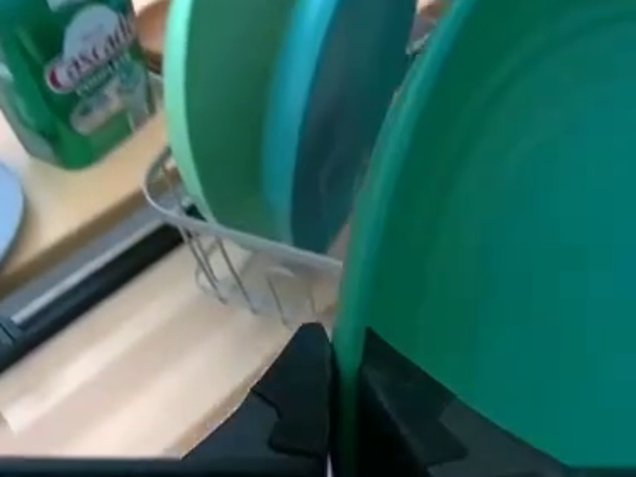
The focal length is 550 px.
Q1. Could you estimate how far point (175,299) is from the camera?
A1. The z-distance from the camera to point (175,299) is 45.9 cm.

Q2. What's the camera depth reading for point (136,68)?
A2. Along the camera's viewing axis, point (136,68) is 57.7 cm out.

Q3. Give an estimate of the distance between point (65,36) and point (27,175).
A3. Point (65,36) and point (27,175) sit about 17.1 cm from each other.

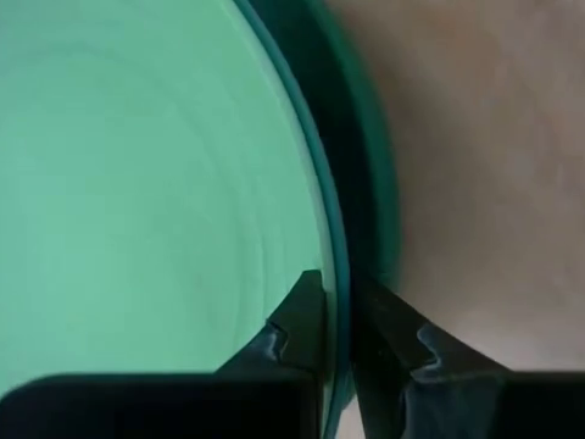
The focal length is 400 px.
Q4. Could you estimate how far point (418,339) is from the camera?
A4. The z-distance from the camera to point (418,339) is 6.5 cm.

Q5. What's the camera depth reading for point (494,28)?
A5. Along the camera's viewing axis, point (494,28) is 12.4 cm out.

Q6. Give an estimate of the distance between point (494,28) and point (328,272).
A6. Point (494,28) and point (328,272) sit about 9.7 cm from each other.

